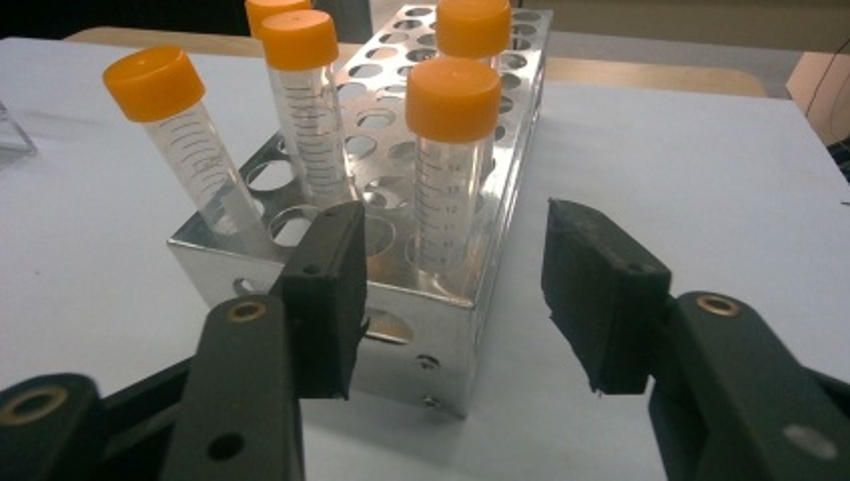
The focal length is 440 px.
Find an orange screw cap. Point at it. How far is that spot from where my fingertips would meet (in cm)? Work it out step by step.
Where the fingertips would meet: pixel (459, 265), depth ≈ 11.2 cm
Orange screw cap: pixel (299, 33), depth ≈ 11.7 cm
Forward = object depth − fingertip depth = 11.7 − 11.2 = 0.5 cm
Right of the fingertips ≈ -4.3 cm
Down from the fingertips ≈ -6.3 cm
Distance = √(forward² + right² + down²) = √(0.5² + (-4.3)² + (-6.3)²) = 7.6 cm
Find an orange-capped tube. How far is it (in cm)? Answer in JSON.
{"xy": [452, 85], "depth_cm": 10.0}
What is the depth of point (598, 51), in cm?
202.5
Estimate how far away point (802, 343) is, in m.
0.19
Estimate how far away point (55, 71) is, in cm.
43.1
